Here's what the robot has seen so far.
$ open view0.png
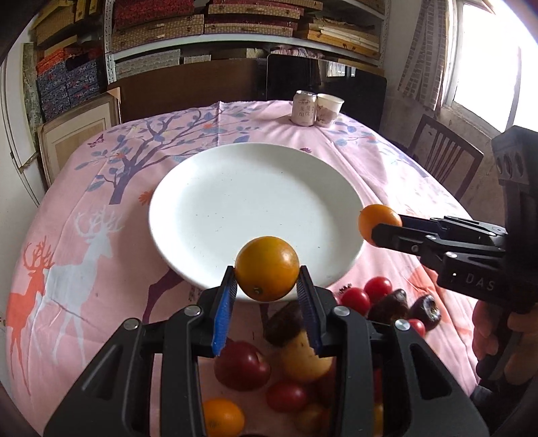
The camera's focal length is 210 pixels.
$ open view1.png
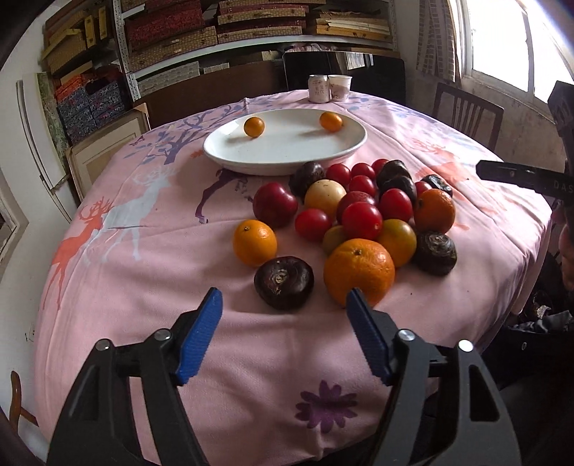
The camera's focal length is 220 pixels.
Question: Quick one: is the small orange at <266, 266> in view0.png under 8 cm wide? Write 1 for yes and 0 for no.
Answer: 1

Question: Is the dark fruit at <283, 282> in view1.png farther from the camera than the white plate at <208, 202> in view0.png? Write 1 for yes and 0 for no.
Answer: 0

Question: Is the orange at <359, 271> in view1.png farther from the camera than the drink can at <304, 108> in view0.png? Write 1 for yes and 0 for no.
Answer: 0

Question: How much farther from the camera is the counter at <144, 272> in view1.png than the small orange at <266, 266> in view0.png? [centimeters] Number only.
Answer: 7.7

